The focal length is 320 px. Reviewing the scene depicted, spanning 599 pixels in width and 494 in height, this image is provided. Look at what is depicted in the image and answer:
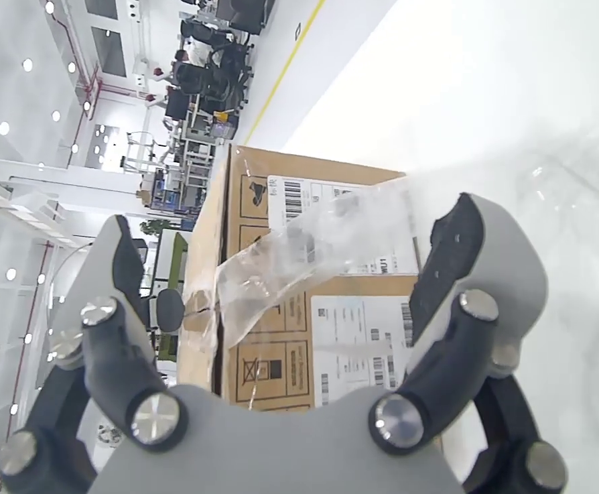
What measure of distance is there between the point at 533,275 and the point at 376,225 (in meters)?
0.19

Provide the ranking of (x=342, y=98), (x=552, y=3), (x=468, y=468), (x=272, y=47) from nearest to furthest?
1. (x=552, y=3)
2. (x=468, y=468)
3. (x=342, y=98)
4. (x=272, y=47)

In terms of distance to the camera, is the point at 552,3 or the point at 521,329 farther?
the point at 552,3

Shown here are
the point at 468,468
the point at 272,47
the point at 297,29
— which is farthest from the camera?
the point at 272,47

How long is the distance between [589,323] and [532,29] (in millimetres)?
179

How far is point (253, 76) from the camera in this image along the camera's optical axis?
404.9cm

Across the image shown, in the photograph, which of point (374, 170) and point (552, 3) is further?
point (374, 170)

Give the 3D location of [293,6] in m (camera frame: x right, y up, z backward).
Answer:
(-0.074, 2.379, -2.823)

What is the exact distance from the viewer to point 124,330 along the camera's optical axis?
77 mm

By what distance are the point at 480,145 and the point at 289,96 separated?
9.147ft

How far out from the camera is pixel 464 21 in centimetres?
23.0

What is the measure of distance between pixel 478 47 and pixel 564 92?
0.08m

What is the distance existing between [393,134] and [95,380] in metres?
0.32

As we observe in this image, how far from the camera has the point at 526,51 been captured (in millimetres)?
186

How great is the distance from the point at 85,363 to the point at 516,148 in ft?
0.80

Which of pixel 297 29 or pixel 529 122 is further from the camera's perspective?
pixel 297 29

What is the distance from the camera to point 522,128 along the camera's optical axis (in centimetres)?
19.2

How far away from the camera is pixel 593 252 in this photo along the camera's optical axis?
6.34 inches

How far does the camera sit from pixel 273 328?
0.21m

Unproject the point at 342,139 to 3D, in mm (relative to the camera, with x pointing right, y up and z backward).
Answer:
(54, 143, -415)

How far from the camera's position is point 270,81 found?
325.6cm

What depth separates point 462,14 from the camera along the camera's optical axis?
233 mm

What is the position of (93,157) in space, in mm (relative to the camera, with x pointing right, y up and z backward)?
(-4078, 1725, -5856)
